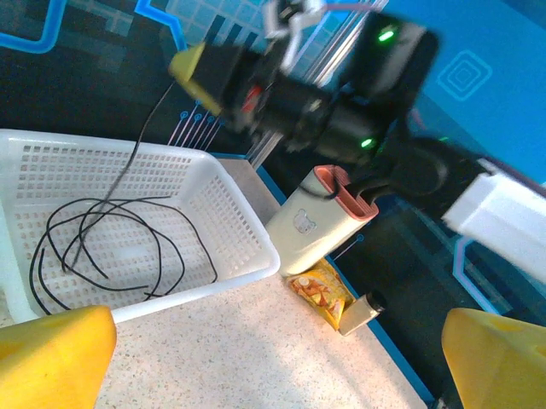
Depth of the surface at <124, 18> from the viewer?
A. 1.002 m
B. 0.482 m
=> B. 0.482 m
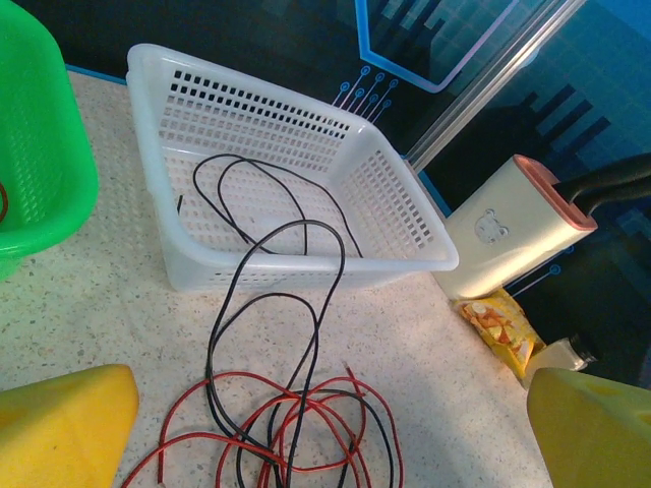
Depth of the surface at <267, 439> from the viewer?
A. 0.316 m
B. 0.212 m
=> A. 0.316 m
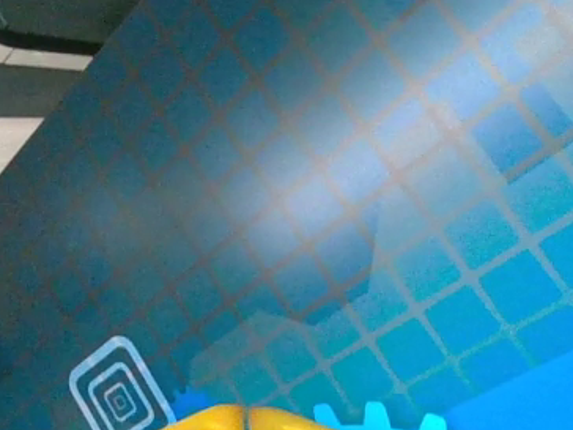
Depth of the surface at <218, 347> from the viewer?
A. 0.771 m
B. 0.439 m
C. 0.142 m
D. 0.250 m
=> B. 0.439 m
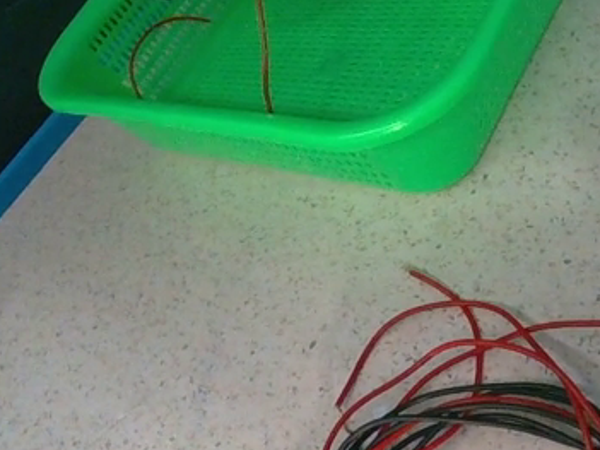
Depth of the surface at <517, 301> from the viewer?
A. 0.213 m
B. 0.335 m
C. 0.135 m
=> B. 0.335 m
